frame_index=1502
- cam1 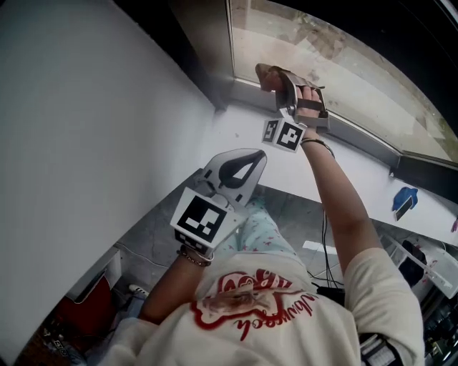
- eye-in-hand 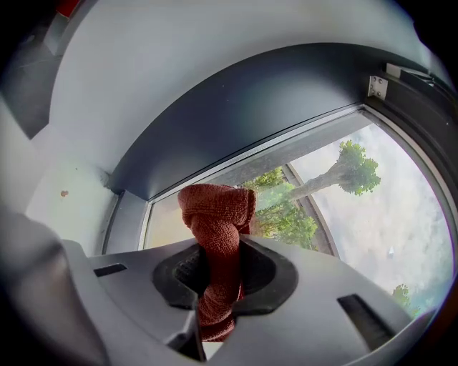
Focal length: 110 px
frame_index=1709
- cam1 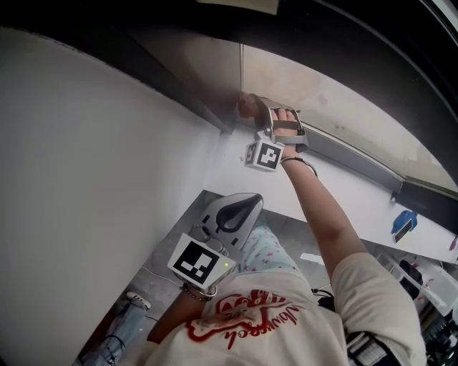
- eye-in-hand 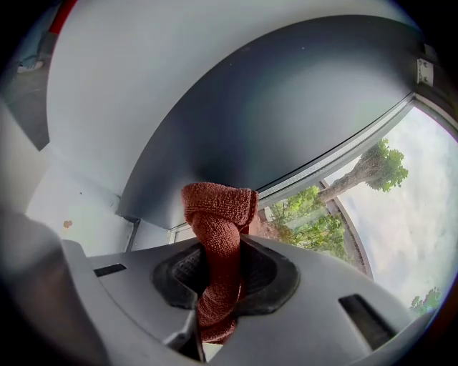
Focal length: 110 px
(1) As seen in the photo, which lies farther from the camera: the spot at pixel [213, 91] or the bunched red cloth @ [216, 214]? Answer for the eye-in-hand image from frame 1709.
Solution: The bunched red cloth @ [216, 214]
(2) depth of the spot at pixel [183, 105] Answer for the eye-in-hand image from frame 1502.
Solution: About 12 centimetres
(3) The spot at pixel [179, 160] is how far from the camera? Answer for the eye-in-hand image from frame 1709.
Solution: About 10 centimetres
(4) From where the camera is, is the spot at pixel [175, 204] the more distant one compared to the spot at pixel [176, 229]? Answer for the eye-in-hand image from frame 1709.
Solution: No
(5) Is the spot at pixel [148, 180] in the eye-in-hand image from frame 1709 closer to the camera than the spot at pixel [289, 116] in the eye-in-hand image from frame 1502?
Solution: Yes
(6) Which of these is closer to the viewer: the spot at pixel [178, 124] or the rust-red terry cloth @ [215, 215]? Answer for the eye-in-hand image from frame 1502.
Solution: The rust-red terry cloth @ [215, 215]
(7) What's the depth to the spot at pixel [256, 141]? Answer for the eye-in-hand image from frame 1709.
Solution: About 9 centimetres
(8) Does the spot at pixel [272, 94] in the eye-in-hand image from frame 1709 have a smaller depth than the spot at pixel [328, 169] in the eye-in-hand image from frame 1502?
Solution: Yes
